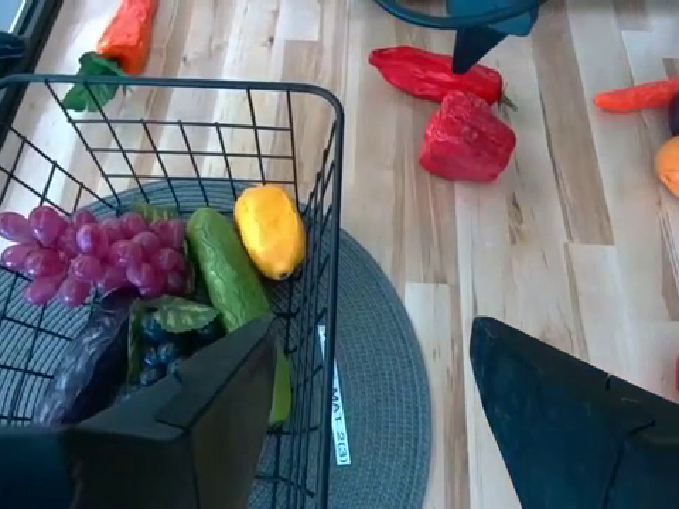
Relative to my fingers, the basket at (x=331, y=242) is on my left.
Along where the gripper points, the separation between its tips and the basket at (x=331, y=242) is 5 inches.
